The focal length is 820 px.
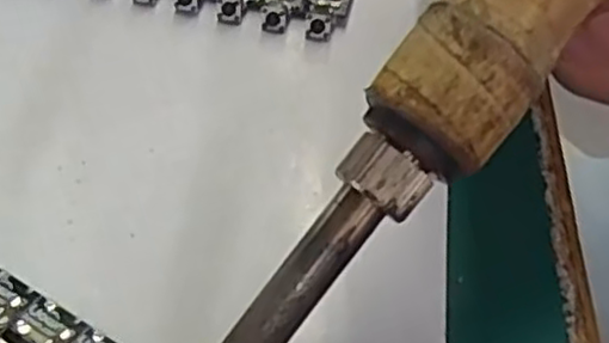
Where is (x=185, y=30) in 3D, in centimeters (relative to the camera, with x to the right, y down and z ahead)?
(-2.9, -3.4, 20.0)

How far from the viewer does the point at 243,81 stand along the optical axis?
18.9 cm

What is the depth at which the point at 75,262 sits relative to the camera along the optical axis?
0.154 m

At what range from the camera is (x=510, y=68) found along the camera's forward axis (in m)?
0.118

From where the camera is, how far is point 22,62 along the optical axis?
18.8 centimetres

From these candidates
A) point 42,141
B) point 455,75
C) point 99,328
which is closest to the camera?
point 455,75

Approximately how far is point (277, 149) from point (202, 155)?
0.016 m

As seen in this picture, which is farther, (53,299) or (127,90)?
(127,90)

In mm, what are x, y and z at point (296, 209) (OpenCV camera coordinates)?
(-2, 8, 166)

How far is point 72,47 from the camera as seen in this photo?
193mm

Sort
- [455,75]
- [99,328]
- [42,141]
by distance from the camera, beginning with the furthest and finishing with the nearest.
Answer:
[42,141] → [99,328] → [455,75]

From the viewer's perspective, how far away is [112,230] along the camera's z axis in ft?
0.527

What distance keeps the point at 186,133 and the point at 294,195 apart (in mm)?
29

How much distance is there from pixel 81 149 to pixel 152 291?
39 millimetres

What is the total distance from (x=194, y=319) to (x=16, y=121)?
6.3 centimetres

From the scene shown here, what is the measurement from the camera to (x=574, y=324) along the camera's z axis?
15.9 centimetres

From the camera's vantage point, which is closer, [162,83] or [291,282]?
[291,282]

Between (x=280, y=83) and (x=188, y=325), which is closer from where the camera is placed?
(x=188, y=325)

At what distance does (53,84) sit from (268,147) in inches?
2.05

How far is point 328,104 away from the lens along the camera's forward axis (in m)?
0.186

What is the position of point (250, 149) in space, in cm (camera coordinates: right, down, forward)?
(-1.2, -0.5, 17.6)

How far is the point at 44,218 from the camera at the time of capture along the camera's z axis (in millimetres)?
160
